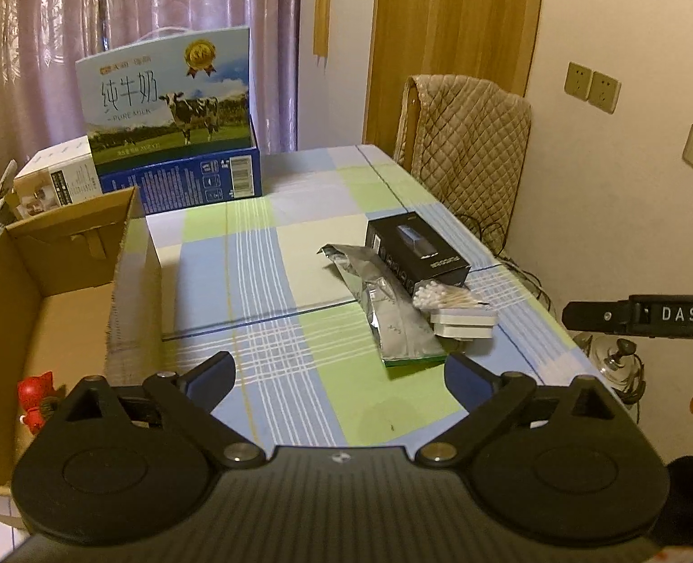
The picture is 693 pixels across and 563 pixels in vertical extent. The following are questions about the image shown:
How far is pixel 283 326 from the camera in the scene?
0.37m

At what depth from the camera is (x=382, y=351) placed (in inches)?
12.33

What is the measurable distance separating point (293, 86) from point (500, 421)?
61.25 inches

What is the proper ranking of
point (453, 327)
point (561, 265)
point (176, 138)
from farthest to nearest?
1. point (561, 265)
2. point (176, 138)
3. point (453, 327)

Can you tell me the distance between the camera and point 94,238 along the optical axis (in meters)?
0.34

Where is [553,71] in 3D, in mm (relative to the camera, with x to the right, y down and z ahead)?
(571, -572, 657)

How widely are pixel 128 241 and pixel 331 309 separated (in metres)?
0.24

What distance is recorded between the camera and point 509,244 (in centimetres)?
101.1

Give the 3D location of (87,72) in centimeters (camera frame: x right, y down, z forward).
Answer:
(-38.0, -30.5, 30.9)

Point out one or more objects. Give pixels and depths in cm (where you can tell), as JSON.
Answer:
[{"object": "blue milk carton box", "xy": [174, 118], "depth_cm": 42.3}, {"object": "open cardboard box", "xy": [56, 285], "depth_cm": 34.6}, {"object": "quilt-covered chair", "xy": [467, 141], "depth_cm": 77.1}, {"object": "checked tablecloth", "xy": [269, 276], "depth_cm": 42.7}, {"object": "small white box", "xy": [61, 175], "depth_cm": 39.5}, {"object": "red figurine", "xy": [36, 396]}]

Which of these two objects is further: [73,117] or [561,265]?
[73,117]

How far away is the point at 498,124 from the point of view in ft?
2.52

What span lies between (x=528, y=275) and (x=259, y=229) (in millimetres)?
846

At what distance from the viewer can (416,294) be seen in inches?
14.28

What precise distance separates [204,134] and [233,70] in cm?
11.2

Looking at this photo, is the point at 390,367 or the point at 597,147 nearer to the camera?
the point at 390,367

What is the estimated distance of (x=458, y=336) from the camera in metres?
0.32

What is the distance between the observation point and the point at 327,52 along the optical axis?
0.88 m
